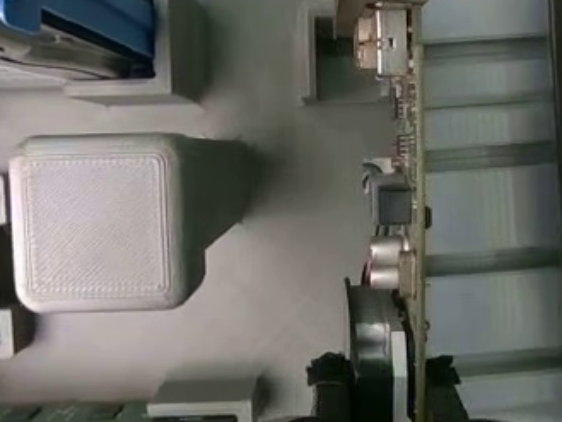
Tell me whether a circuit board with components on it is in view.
Yes, it is.
Looking at this photo, what's the depth of the surface at x=110, y=147, in inches?
4.3 inches
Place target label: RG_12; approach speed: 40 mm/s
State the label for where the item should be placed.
RG_12
Between the surface at x=96, y=231 and the surface at x=214, y=31, which is at greater depth?
The surface at x=214, y=31
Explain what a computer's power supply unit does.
It converts mains electricity into the lower DC voltages that the computer's parts need.
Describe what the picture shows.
A gripper at the bottom right holds an upright circuit board over a grey surface, with a pale rounded block on the left, a blue object at the top left and a row of grey slots on the right.
